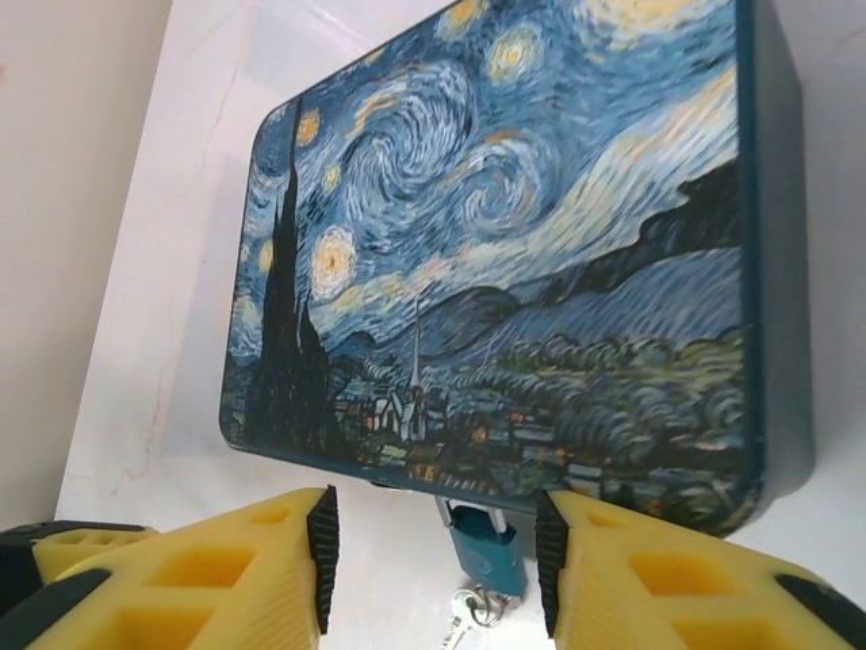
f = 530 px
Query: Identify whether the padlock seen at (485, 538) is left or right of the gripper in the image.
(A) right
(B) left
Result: A
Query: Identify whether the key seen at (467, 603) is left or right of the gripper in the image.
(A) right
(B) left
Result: A
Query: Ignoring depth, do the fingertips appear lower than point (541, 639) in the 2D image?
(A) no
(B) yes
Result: A
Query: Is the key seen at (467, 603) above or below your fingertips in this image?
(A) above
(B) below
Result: B
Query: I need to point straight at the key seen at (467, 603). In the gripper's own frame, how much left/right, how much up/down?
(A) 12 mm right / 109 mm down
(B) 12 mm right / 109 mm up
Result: A
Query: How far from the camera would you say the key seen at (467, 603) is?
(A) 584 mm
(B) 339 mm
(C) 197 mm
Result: C
